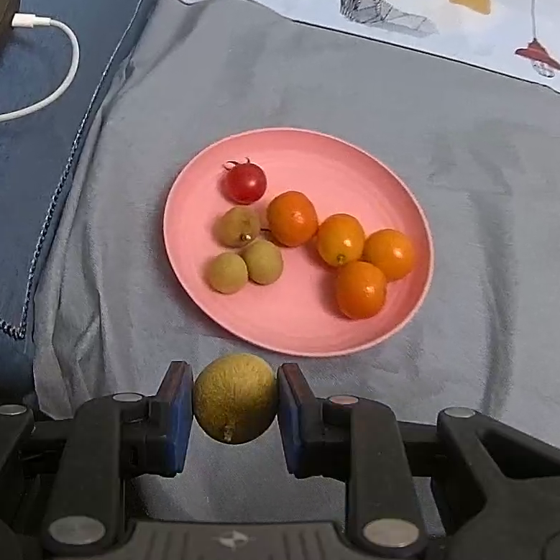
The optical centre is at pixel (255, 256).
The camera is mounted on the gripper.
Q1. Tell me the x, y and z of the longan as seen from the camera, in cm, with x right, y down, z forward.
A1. (0.0, 3.7, 12.8)

